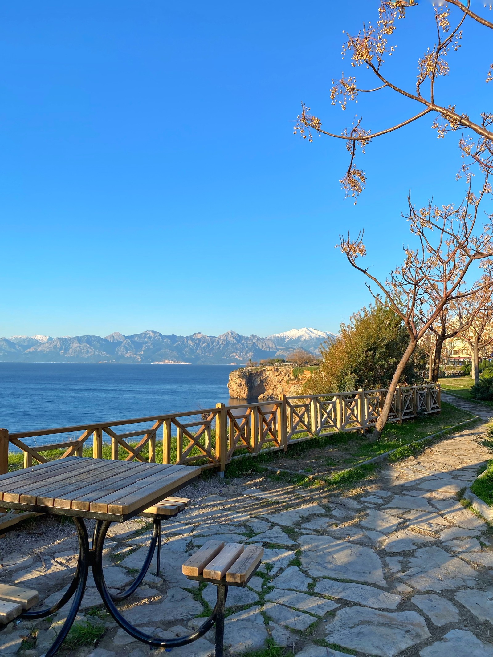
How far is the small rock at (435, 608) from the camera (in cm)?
332.2
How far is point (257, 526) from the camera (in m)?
5.105
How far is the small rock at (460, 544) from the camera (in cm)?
457.0
